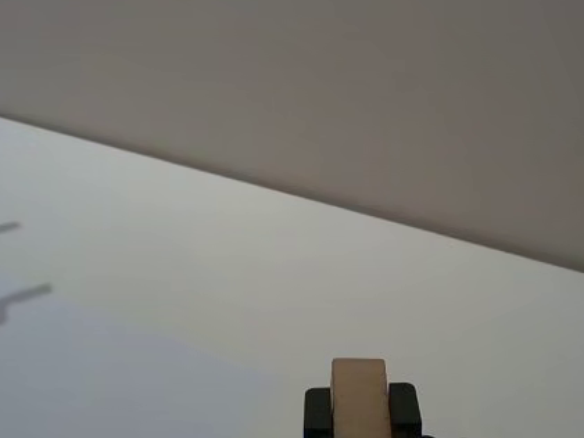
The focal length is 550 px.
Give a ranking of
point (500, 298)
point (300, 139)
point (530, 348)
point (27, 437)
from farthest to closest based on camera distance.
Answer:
point (300, 139)
point (500, 298)
point (530, 348)
point (27, 437)

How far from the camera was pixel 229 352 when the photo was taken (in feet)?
1.046

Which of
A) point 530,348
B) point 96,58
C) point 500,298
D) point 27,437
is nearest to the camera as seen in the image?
point 27,437

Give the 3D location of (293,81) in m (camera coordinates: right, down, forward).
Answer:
(0.002, -0.105, 0.429)

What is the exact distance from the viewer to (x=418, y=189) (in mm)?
420

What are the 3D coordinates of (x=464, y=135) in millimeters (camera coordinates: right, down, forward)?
(123, -60, 384)

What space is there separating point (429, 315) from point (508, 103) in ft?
0.501

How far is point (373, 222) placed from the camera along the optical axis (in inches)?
16.71

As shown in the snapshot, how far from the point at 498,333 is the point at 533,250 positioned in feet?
0.328

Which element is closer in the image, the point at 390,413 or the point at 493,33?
the point at 390,413

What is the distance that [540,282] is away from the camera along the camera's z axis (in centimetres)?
36.9

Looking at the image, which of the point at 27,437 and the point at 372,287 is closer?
the point at 27,437

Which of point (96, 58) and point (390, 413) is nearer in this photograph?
point (390, 413)

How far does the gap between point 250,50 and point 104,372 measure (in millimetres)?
259

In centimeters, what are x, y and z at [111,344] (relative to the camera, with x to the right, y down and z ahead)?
(-10.5, 7.4, 32.5)

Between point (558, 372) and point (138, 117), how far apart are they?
41.1 cm

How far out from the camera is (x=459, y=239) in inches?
16.59

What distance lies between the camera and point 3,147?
1.739 feet

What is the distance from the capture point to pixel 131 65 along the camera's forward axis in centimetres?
49.7

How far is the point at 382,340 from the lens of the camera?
0.324 metres

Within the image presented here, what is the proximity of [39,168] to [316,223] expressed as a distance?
251 mm

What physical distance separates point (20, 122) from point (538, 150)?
0.500 m

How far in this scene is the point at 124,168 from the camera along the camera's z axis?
0.495 m
